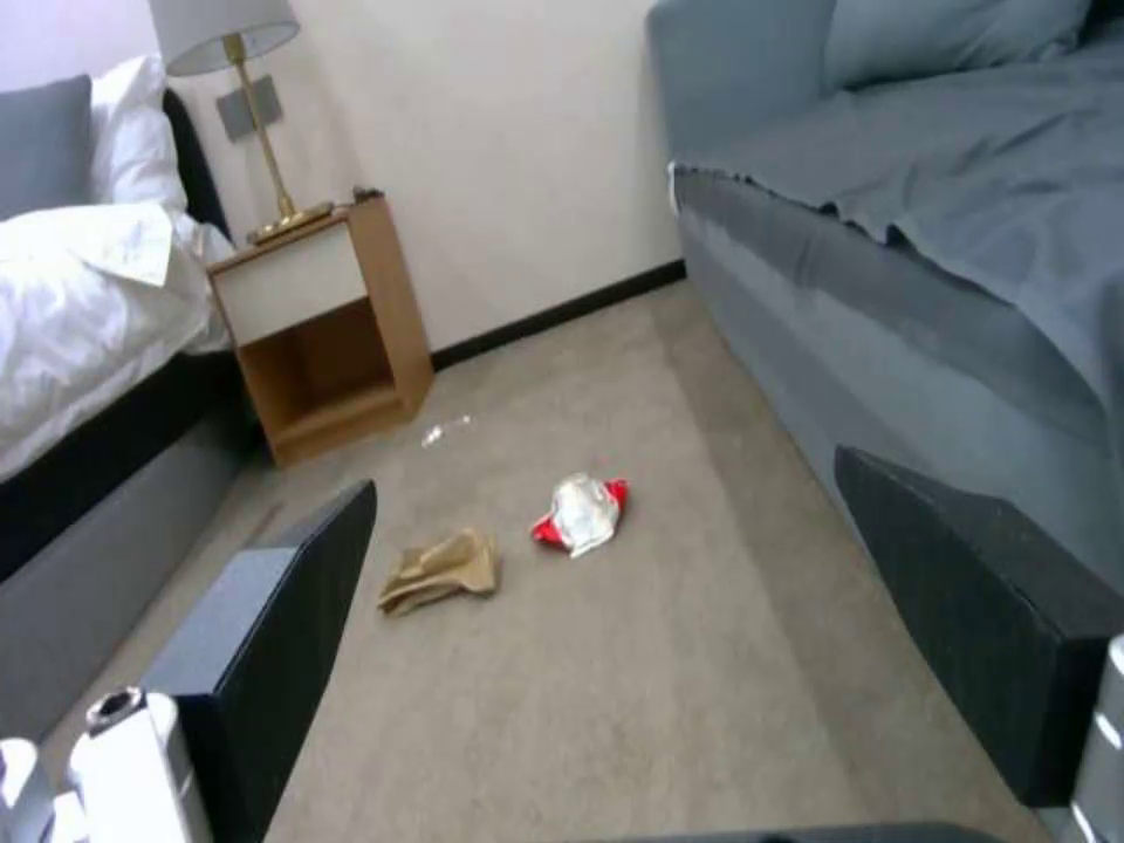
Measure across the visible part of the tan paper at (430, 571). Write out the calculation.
Real size ≈ 16.9 cm
Edge pixels: (386, 581), (499, 558)
Size in pixels = sqrt((499 - 386)^2 + (581 - 558)^2) = 115 px
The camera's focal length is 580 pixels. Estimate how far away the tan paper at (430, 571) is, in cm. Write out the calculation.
Distance = focal length * real size / size in pixels = 580 * 16.9 / 115 = 85.2 cm
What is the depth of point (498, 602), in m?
0.81
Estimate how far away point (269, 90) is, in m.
1.62
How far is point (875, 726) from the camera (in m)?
0.50
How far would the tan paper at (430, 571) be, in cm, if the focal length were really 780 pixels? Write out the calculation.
Distance = focal length * real size / size in pixels = 780 * 16.9 / 115 = 114.6 cm
